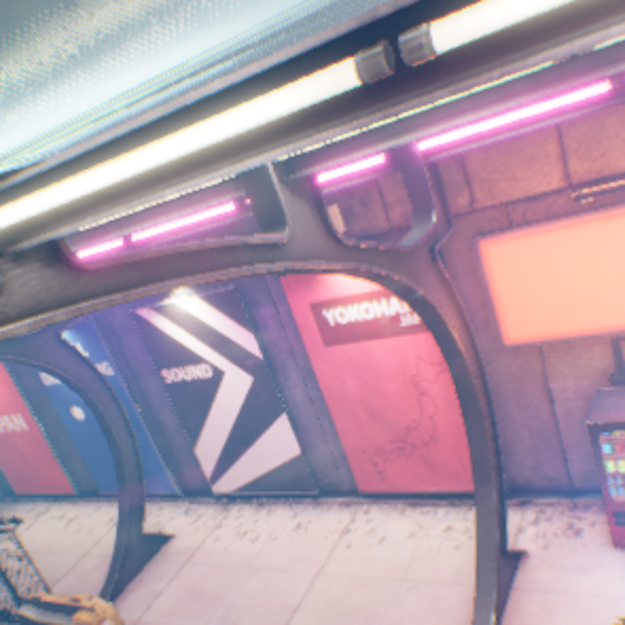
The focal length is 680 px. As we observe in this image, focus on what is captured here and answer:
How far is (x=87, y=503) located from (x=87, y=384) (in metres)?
5.47

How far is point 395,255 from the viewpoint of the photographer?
24.7 ft

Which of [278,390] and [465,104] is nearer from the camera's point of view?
[465,104]

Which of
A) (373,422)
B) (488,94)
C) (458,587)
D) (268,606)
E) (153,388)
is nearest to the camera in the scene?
(488,94)

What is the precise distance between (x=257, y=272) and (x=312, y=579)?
732 cm

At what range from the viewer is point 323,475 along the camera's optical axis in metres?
12.7

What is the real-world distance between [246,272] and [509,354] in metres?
6.12

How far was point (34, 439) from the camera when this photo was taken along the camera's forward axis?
16252mm

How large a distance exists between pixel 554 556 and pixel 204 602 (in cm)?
573

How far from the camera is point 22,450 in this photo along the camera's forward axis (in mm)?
16720

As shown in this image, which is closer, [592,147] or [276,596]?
[592,147]

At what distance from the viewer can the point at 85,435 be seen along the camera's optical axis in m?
15.2

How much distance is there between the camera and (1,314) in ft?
11.0

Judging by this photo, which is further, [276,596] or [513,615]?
[276,596]

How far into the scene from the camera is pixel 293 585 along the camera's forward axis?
10766 mm

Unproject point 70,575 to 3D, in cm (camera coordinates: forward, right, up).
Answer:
(1335, -508, -554)

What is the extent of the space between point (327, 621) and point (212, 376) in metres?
4.99

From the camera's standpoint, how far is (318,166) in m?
5.73

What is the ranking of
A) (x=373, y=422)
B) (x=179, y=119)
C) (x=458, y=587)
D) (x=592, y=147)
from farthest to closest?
1. (x=373, y=422)
2. (x=458, y=587)
3. (x=592, y=147)
4. (x=179, y=119)

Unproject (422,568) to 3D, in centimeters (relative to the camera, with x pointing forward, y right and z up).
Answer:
(1019, 169, -400)

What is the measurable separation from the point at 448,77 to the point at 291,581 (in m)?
10.1

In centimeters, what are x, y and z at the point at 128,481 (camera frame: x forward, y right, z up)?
(1269, -361, -334)

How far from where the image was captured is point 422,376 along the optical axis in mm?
10690
